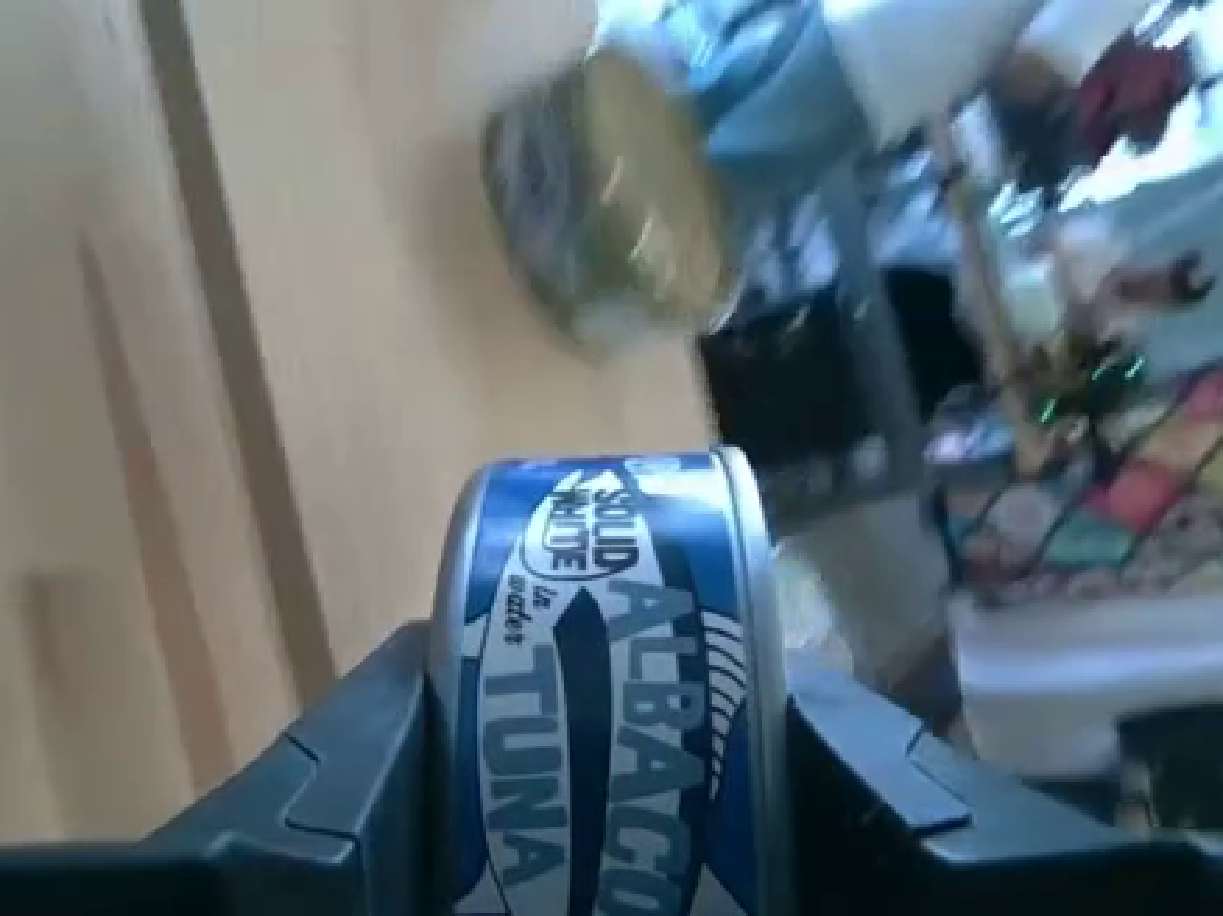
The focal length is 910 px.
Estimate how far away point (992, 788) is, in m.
0.067
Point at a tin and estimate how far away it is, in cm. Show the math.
Position in the image: (607, 632)
Edges: (437, 734), (784, 725)
Size in pixels = √((784 - 437)² + (734 - 725)²) = 347 px
Physical size ≈ 3.0 cm
Depth = focal length × physical size / size in pixels = 910 × 3.0 / 347 = 7.9 cm
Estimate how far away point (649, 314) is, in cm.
24.9
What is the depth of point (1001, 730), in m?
4.087
